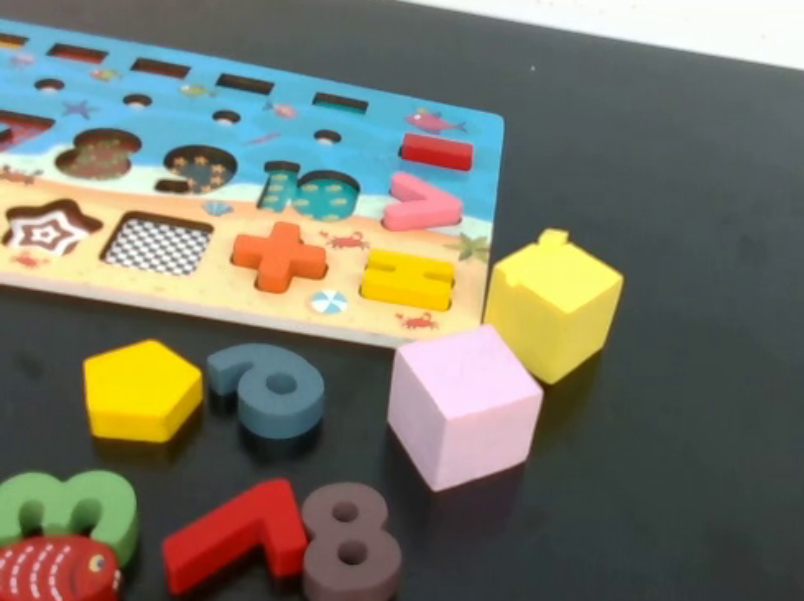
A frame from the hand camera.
(1) Which object, the pale pink cube seen at (466,403) or the board, has more distance to the camera?
Solution: board
(2) How far apart, point to point, are the board seen at (370,133) and the flat yellow pentagon seen at (142,389) (meters)?
Solution: 0.180
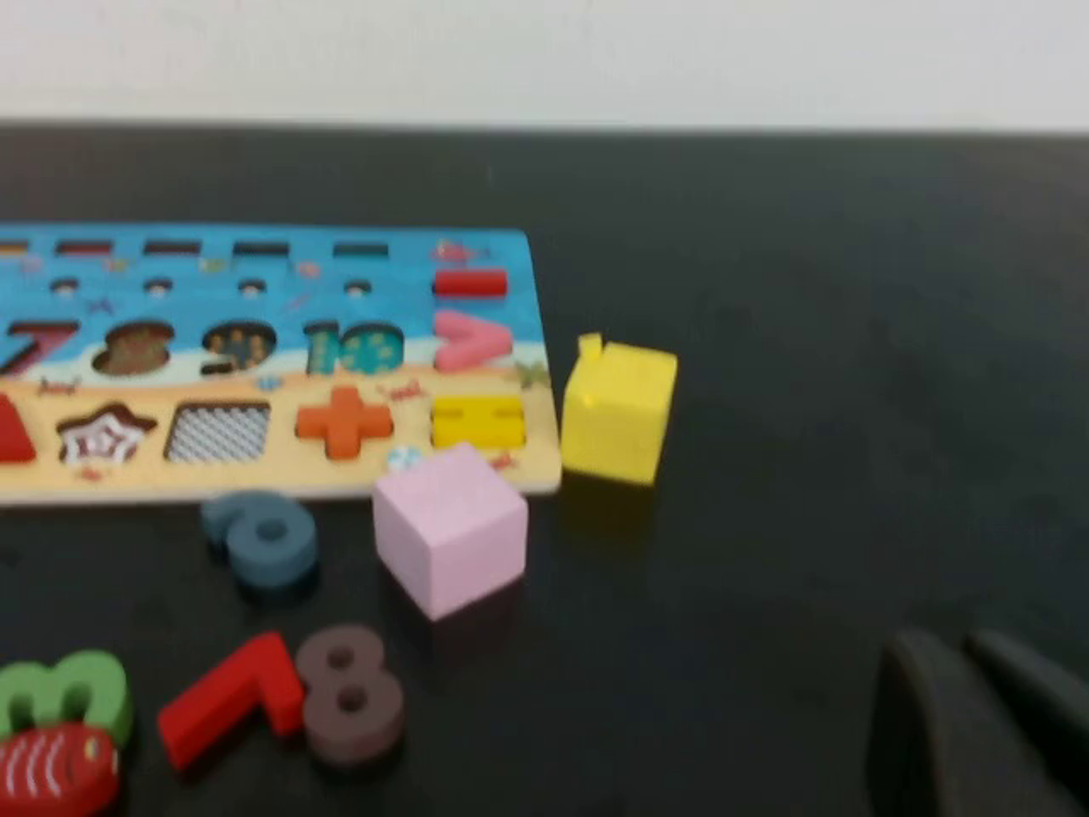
(3) Which object, the pale pink cube seen at (451,525) or the yellow cube seen at (620,411), has more distance to the camera?
Solution: yellow cube
(4) How far apart, point to point, are the yellow cube seen at (620,411) and the pale pink cube seen at (451,525) (meters)?
Solution: 0.077
